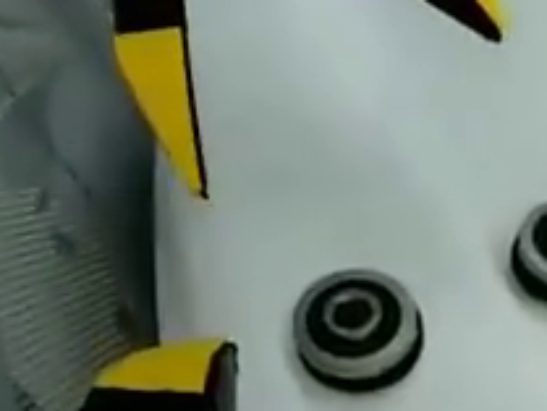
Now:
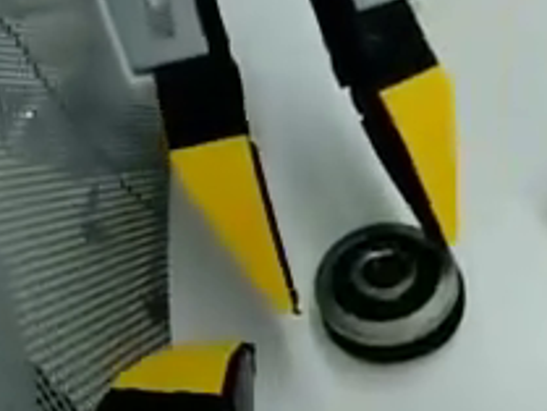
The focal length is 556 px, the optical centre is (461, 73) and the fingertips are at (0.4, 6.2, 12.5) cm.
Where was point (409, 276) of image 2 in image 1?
[374, 317]
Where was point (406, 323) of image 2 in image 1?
[372, 359]
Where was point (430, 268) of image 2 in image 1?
[393, 311]
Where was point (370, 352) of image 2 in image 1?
[339, 382]
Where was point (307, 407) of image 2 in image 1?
out of view
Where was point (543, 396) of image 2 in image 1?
out of view
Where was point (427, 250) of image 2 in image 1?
[391, 295]
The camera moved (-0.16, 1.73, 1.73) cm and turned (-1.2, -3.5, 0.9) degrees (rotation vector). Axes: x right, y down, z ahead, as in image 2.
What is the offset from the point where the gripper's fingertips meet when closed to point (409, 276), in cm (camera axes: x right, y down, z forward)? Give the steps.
Match in image 1: (374, 317)
Lens distortion: too large to triangulate
Estimated depth ≈ 14.9 cm
Right of the camera ≈ -1.5 cm
Down from the camera ≈ 5.7 cm
From the fingertips = (right, down, depth) - fingertips = (-1.5, 5.7, 14.9) - (0.4, 6.2, 12.5) = (-1.9, -0.5, 2.4) cm
Would closing now pinch that exact spot? no
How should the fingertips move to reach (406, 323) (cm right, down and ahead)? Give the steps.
Match in image 1: (372, 359)
Lens distortion: too large to triangulate
Estimated depth ≈ 13.7 cm
Right of the camera ≈ -1.5 cm
Down from the camera ≈ 6.6 cm
From the fingertips = (right, down, depth) - fingertips = (-1.5, 6.6, 13.7) - (0.4, 6.2, 12.5) = (-1.9, 0.4, 1.2) cm
Would closing now pinch that exact spot? maybe
